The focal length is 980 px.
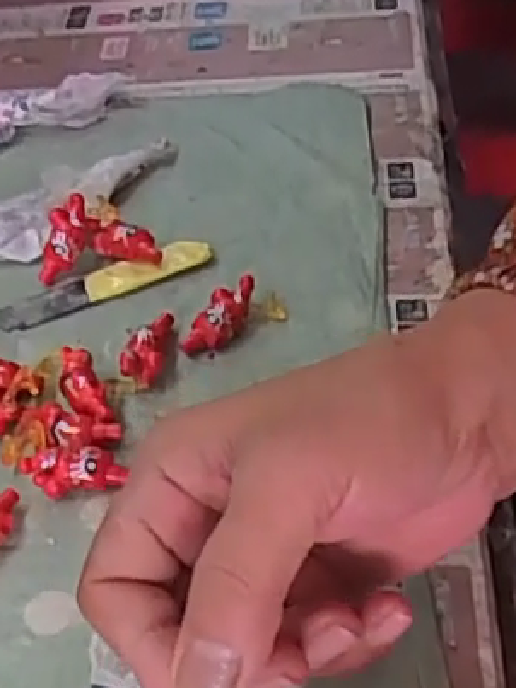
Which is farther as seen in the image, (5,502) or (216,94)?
(216,94)

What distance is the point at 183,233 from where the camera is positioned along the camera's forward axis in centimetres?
47.0

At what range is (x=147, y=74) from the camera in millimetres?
570

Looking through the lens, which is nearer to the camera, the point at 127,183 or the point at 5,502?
the point at 5,502

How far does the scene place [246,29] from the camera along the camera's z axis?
0.59 m

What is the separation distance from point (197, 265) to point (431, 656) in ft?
0.68

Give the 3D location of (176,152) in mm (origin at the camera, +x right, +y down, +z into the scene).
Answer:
(-42, -99, 510)

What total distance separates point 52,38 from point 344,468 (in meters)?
0.45

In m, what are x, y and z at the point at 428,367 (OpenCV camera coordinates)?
(0.045, 0.007, 0.267)

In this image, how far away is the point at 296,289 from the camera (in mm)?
441

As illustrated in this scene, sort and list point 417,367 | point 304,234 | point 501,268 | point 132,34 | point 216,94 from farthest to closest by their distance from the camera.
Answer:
point 132,34 → point 216,94 → point 304,234 → point 501,268 → point 417,367

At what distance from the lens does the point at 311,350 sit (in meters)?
0.42

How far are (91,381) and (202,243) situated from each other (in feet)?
0.33

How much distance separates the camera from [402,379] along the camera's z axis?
0.857 ft

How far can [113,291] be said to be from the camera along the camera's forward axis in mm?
442

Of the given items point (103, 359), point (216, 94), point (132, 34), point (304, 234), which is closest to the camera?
point (103, 359)

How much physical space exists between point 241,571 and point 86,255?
25.7 centimetres

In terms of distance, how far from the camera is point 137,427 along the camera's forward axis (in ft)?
1.29

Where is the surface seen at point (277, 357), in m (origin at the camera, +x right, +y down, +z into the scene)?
(0.008, 0.006, 0.415)

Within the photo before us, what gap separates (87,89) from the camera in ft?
1.73

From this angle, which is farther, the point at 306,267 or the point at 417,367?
the point at 306,267

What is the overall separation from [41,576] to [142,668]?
0.11m

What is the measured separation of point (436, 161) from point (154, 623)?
0.31 m
